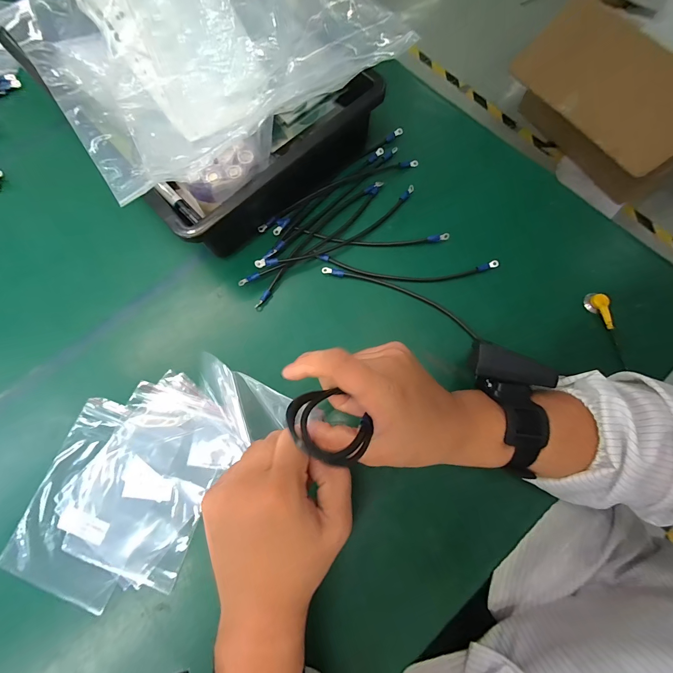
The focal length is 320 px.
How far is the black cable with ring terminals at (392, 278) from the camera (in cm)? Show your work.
Endpoints: (321, 273), (498, 266)
True span ≈ 21.0 cm
Span in pixels = √((498 − 321)² + (273 − 266)²) = 177 px
Distance from the camera = focal length × true span / span in pixels = 320 × 21.0 / 177 = 38.0 cm
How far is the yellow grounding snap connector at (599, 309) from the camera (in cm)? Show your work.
Endpoints: (584, 298), (615, 327)
True span ≈ 4.8 cm
Span in pixels = √((615 − 584)² + (327 − 298)²) = 42 px
Distance from the camera = focal length × true span / span in pixels = 320 × 4.8 / 42 = 36.6 cm
